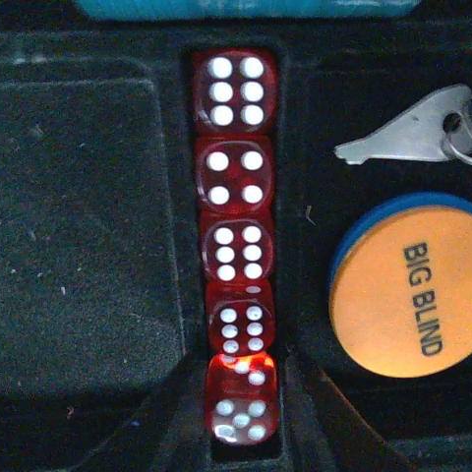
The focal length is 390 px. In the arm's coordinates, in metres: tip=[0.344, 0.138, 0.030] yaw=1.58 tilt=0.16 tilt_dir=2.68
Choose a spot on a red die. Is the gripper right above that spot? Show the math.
Red die: pixel (241, 390)
Where the gripper would land: (244, 371)
Error right in the image ≈ -0.001 m
Error up in the image ≈ -0.002 m
Image right, in the arm's axes = (cos(yaw), sin(yaw)) = (cos(1.58), sin(1.58)) = (-0.009, 1.000)
Image up, in the arm's axes = (-sin(yaw), cos(yaw)) = (-1.000, -0.009)
Move = error right × image right + error up × image up = -0.001 × (-0.009, 1.000) + (-0.002) × (-1.000, -0.009) = (0.002, -0.001) m
New position = tip + move = (0.344, 0.138) + (0.002, -0.001) = (0.346, 0.137) m
Length of the move = √(0.002² + (-0.001)²) = 0.002 m
Lined up (within 0.02 m)? 0.002 < 0.02, so yes
